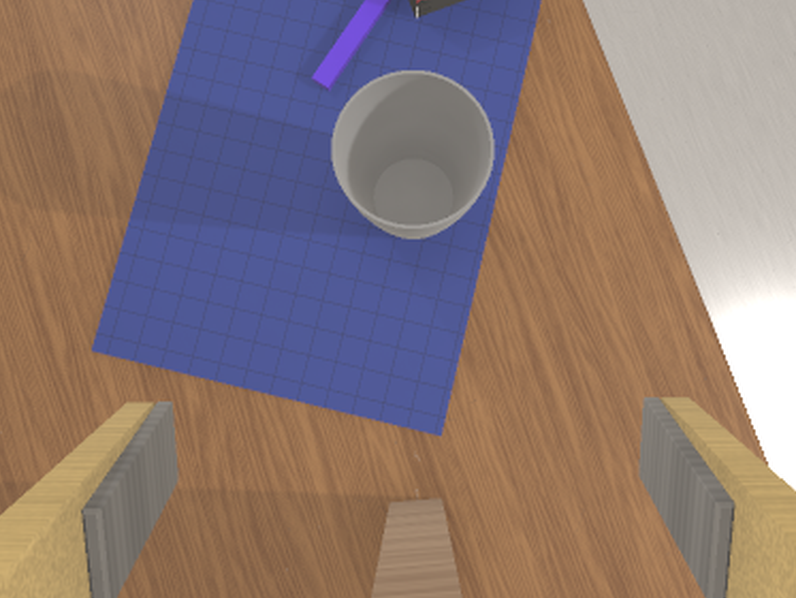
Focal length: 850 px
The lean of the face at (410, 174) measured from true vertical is 90 deg.
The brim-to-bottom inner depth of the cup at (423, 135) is 12 cm.
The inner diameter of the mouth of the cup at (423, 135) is 8 cm.
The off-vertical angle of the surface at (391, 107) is 6 deg.
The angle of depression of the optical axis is 85 deg.
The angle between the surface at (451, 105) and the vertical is 5 deg.
